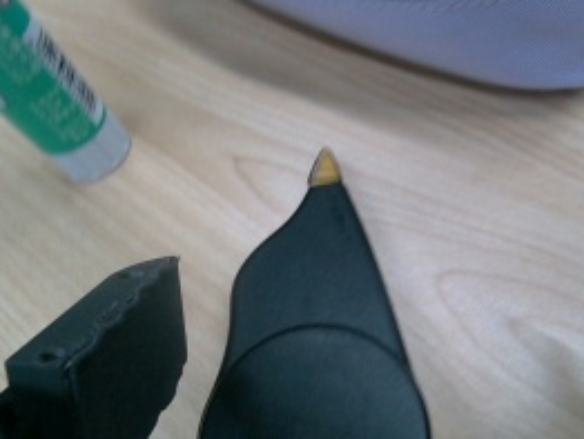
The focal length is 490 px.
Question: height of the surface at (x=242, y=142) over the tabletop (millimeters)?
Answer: It's 0 millimetres up.

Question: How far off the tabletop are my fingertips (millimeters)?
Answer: The drop is 17 millimetres.

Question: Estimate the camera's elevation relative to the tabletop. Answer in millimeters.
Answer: It's 119 millimetres up.

